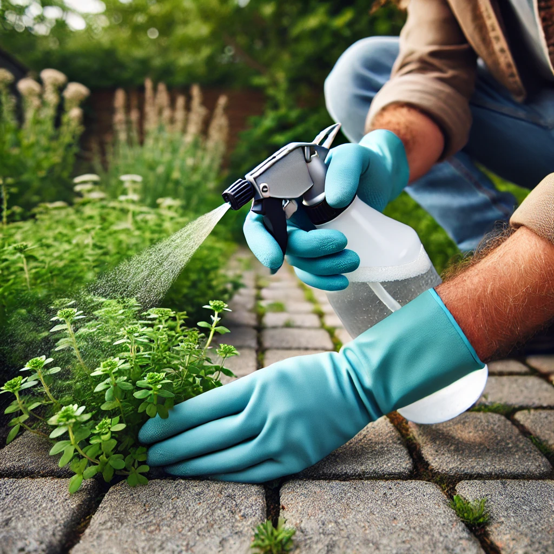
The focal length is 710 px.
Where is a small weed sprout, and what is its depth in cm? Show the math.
Position in the image: (470, 510)
Opposite edges: (452, 501), (488, 519)
Size in pixels = √((488 − 452)² + (519 − 501)²) = 40 px
Real size ≈ 3.3 cm
Distance = focal length × real size ÷ size in pixels = 710 × 3.3 ÷ 40 = 58.6 cm
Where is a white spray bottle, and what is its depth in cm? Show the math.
Position in the image: (373, 248)
Opposite edges: (276, 152), (470, 405)
Size in pixels = √((470 − 276)² + (405 − 152)²) = 319 px
Real size ≈ 29.0 cm
Distance = focal length × real size ÷ size in pixels = 710 × 29.0 ÷ 319 = 64.5 cm
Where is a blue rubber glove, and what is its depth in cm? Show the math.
Position in the image: (313, 400)
Opposite edges: (149, 463), (462, 336)
Size in pixels = √((462 − 149)² + (463 − 336)²) = 338 px
Real size ≈ 29.0 cm
Distance = focal length × real size ÷ size in pixels = 710 × 29.0 ÷ 338 = 60.9 cm
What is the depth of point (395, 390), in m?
0.612
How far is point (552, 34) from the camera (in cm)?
76.0
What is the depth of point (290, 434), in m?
0.601
